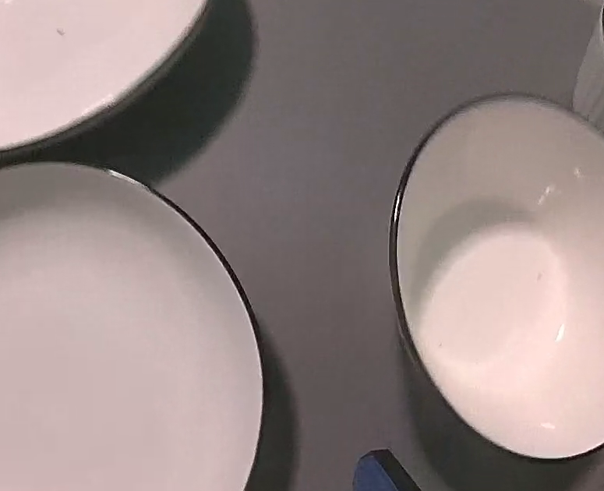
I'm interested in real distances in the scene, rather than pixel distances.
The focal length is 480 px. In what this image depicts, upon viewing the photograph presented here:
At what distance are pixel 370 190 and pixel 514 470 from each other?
0.150 metres

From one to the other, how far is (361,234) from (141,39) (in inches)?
5.90

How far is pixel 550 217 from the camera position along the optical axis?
215 millimetres

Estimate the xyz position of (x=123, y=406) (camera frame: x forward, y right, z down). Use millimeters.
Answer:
(200, -81, 74)

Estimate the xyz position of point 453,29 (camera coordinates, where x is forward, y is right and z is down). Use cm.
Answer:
(24.7, 9.4, -12.3)

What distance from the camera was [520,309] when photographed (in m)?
0.210

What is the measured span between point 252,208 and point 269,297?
0.042 m

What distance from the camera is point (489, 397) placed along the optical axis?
201 mm

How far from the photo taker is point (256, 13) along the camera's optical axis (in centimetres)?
24.3

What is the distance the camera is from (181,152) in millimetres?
226

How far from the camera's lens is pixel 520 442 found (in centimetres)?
18.2

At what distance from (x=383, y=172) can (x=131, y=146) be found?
0.123 m

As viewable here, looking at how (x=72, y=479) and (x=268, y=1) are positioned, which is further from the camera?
(x=268, y=1)

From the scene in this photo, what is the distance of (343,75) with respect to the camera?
23.7 cm

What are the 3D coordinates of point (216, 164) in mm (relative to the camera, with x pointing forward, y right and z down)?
(226, -40, -39)

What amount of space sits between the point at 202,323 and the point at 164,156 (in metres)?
0.087

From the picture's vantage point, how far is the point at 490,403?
0.655 ft

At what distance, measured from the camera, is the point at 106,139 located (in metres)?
0.226

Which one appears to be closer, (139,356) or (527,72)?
(139,356)

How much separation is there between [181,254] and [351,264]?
3.04 inches

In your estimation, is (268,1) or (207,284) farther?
(268,1)
